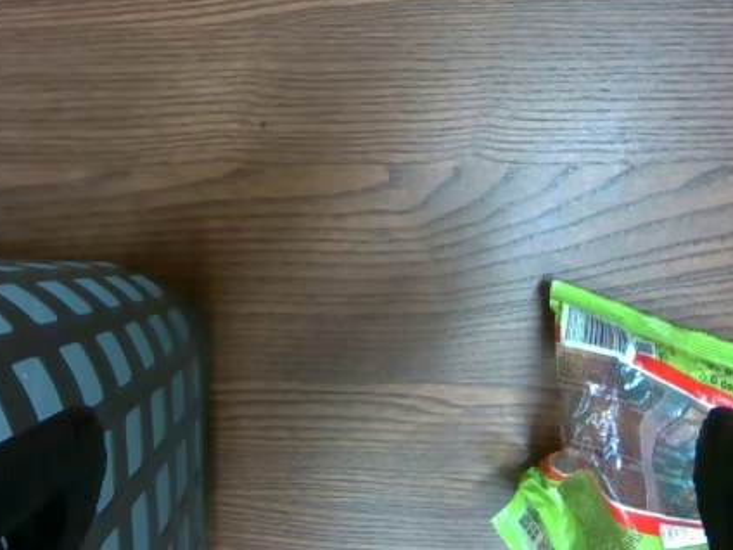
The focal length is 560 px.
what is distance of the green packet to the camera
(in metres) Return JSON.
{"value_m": 0.273}
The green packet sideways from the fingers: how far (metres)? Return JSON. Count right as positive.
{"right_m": 0.126}
